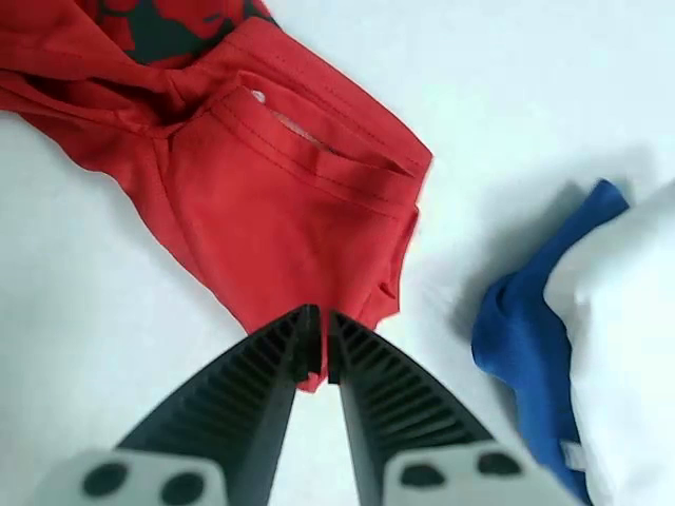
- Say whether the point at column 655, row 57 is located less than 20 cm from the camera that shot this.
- no
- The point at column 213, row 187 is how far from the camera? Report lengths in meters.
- Somewhere near 0.204 m.
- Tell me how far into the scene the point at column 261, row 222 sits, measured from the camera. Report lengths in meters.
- Roughly 0.214 m.
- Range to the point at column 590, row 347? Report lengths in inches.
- 7.9 in from the camera.
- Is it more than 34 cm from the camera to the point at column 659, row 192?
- no
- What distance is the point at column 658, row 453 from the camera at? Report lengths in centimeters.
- It's roughly 21.8 cm from the lens.
